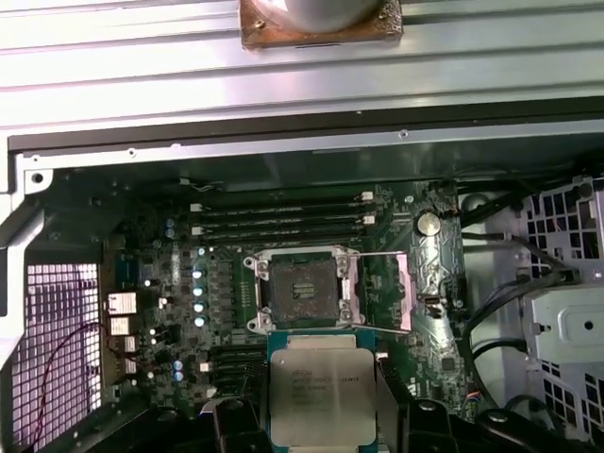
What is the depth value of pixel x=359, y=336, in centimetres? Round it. 16cm, roughly.
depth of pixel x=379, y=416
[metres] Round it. Approximately 0.14m.
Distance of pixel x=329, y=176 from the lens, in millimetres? Pixel x=329, y=176 sits about 306mm away.
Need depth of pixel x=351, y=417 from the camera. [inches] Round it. I'd say 6in.
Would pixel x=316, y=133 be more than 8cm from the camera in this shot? Yes
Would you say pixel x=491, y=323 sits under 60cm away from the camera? Yes
